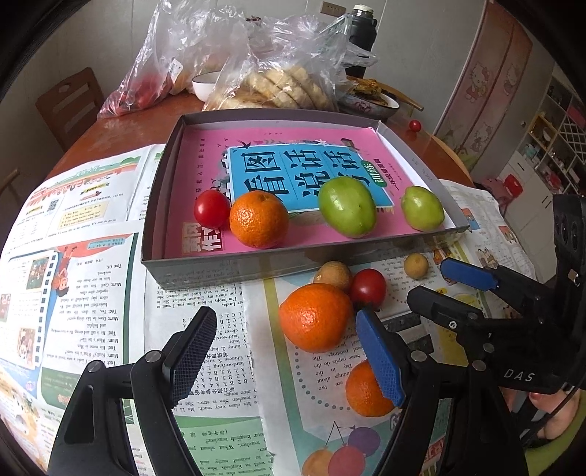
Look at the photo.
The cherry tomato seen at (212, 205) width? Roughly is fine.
28 millimetres
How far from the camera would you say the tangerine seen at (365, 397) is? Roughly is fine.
101 millimetres
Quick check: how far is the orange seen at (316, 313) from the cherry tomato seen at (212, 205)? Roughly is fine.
103 millimetres
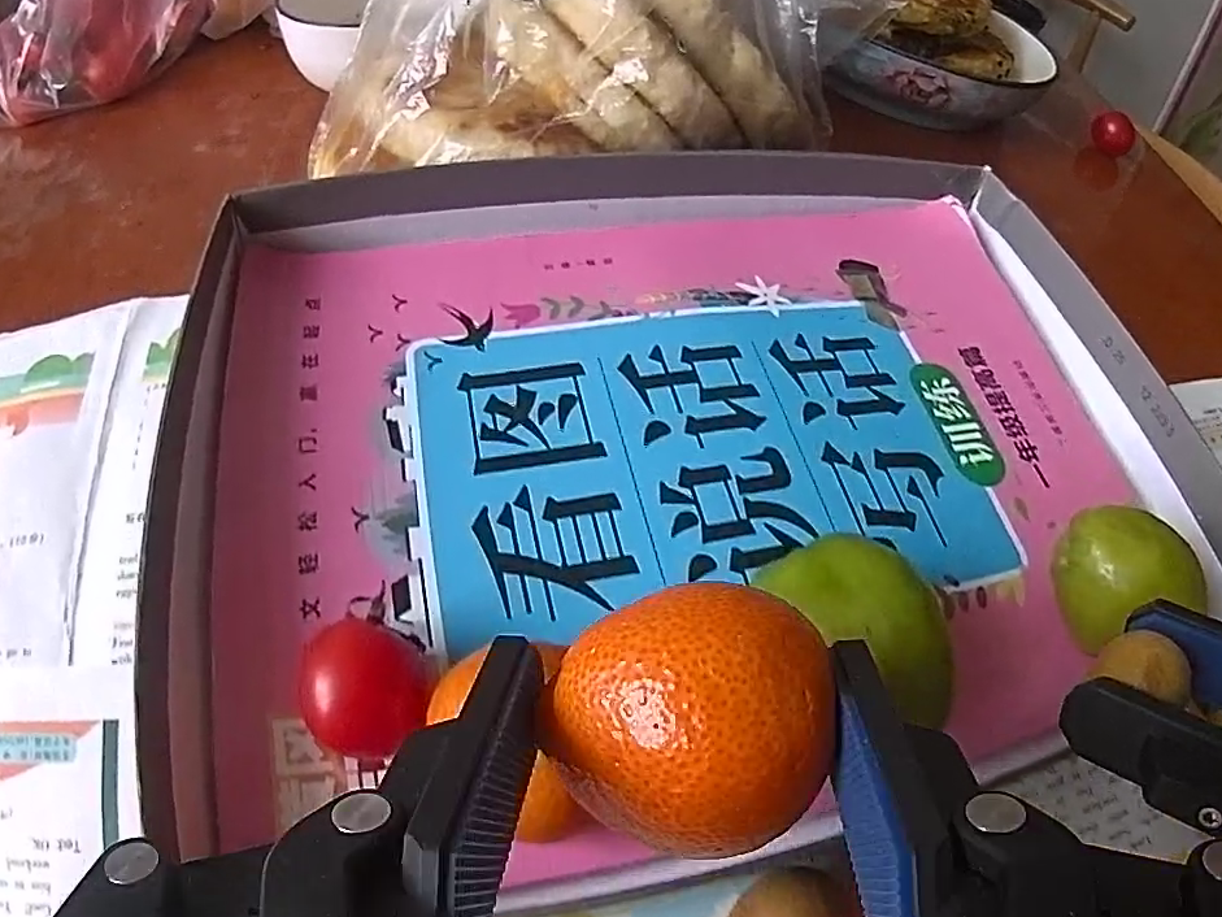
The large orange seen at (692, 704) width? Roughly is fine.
40 millimetres
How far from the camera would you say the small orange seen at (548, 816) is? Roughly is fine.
137 millimetres
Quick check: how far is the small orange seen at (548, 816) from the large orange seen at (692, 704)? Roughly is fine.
59 millimetres
